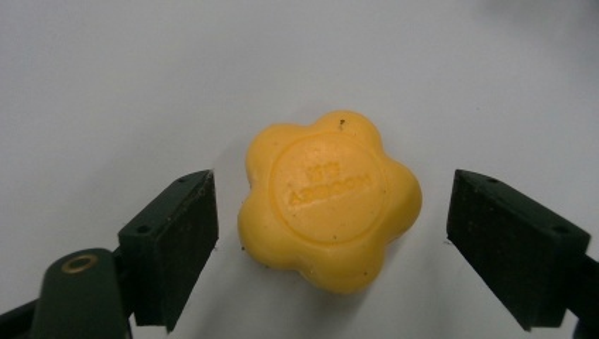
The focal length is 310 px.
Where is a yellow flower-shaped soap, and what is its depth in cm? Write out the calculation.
Position in the image: (329, 209)
Opposite edges: (246, 163), (409, 228)
Size in the image = sqrt((409 - 246)**2 + (228 - 163)**2) = 175 px
Real size ~ 5.9 cm
Distance = focal length * real size / size in the image = 310 * 5.9 / 175 = 10.5 cm
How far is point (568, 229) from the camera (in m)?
0.063
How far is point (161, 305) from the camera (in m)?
0.066
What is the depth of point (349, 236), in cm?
9.4
